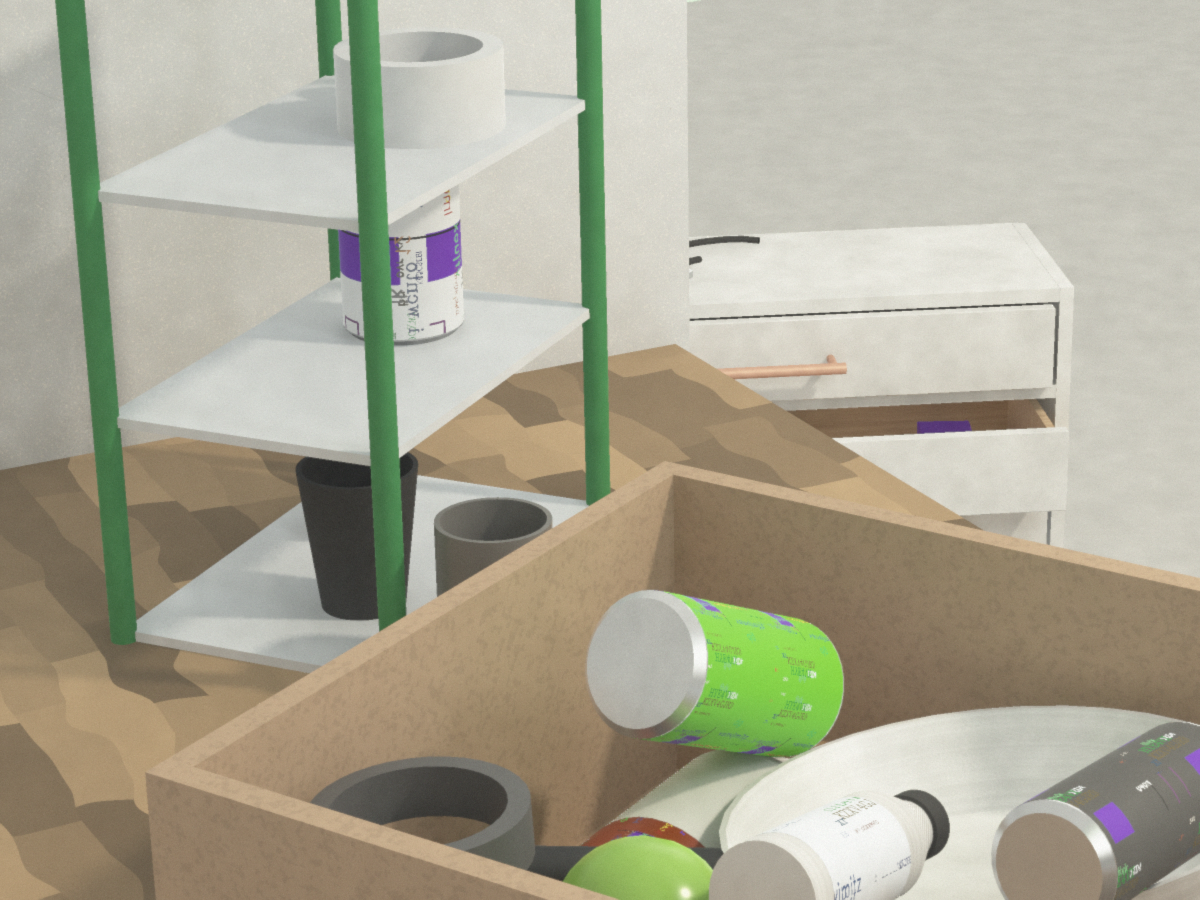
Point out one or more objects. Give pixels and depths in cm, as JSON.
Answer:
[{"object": "can", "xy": [713, 675], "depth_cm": 128.5}, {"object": "cup", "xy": [349, 531], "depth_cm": 169.9}]

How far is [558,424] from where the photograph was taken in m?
2.04

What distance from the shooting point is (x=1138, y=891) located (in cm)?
114.4

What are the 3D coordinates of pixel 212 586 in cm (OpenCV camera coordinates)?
(-23.4, 8.2, 177.8)

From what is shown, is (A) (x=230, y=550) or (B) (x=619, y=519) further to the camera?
(A) (x=230, y=550)

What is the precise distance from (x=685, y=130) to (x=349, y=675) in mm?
933

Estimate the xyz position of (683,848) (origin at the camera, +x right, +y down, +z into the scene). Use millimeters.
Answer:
(34, 162, 1196)

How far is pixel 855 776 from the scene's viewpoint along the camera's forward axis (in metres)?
1.38

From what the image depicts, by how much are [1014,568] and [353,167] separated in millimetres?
475

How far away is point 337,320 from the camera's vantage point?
182.3 cm

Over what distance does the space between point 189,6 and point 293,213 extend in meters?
0.41

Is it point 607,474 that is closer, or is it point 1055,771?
point 1055,771

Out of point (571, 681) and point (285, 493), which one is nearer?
point (571, 681)

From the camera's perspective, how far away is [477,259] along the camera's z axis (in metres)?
2.10

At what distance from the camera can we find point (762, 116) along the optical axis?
5393 millimetres

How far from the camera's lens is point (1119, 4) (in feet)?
20.29

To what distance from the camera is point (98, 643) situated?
1.72 m

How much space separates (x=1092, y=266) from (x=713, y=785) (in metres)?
3.28
